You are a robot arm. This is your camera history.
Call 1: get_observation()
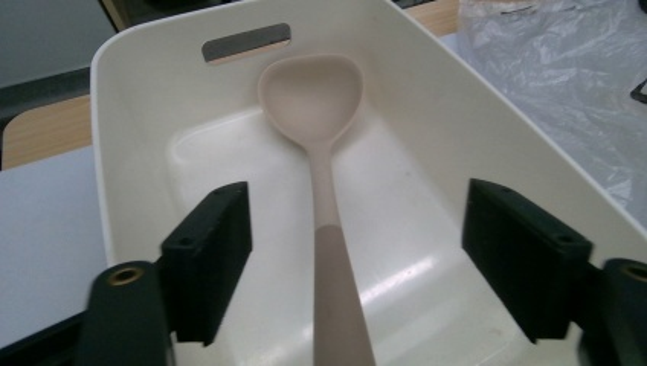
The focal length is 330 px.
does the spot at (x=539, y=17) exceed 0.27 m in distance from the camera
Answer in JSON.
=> {"estimate": true}
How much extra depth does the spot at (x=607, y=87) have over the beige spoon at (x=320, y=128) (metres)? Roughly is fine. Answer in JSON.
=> {"estimate_m": 0.04}
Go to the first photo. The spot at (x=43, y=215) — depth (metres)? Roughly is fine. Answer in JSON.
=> {"estimate_m": 0.24}
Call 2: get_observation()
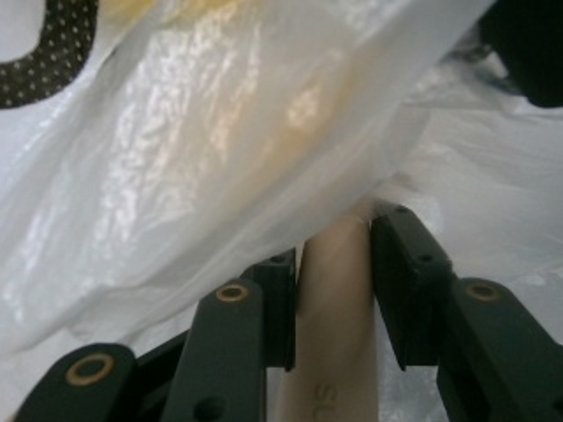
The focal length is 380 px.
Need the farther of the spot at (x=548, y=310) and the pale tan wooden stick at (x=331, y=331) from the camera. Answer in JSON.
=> {"estimate": "spot at (x=548, y=310)"}
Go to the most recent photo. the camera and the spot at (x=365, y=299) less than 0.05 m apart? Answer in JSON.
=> {"estimate": false}
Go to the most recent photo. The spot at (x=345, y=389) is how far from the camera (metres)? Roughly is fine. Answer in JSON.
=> {"estimate_m": 0.08}
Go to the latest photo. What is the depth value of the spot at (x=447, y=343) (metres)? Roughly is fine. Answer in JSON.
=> {"estimate_m": 0.07}
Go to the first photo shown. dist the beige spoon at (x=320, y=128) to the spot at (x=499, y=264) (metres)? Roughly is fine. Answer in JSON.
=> {"estimate_m": 0.20}
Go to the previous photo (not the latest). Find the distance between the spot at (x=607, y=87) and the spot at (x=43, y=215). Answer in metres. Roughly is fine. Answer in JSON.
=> {"estimate_m": 0.50}
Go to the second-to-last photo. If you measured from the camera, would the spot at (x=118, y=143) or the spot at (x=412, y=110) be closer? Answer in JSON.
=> {"estimate": "spot at (x=118, y=143)"}
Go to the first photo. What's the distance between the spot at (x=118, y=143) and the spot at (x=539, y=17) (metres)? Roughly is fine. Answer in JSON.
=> {"estimate_m": 0.42}
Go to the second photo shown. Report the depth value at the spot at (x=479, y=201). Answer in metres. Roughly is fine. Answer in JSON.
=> {"estimate_m": 0.12}
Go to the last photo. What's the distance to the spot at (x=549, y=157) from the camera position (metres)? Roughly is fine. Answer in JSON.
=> {"estimate_m": 0.13}
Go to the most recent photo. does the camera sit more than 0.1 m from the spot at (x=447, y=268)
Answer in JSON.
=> {"estimate": false}
